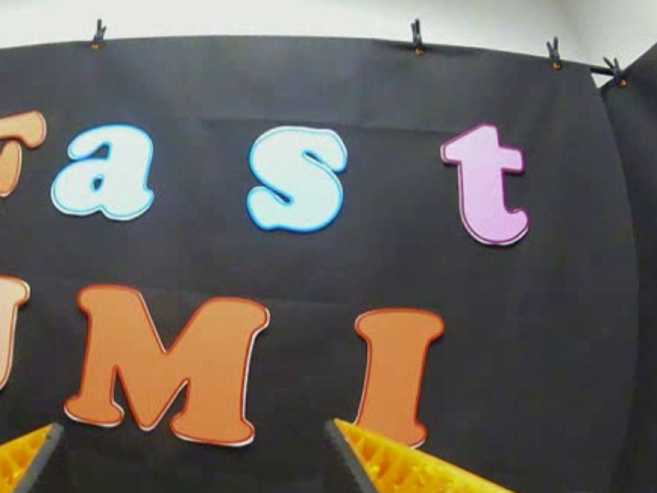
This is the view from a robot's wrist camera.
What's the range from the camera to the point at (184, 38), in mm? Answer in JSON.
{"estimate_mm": 992}

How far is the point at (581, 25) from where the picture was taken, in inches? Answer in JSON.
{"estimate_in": 75.4}

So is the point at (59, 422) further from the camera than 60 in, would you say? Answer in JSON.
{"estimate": false}

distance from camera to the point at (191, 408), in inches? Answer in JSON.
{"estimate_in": 29.5}

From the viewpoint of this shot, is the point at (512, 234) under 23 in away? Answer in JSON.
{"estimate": false}

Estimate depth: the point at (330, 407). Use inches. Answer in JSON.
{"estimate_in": 30.6}

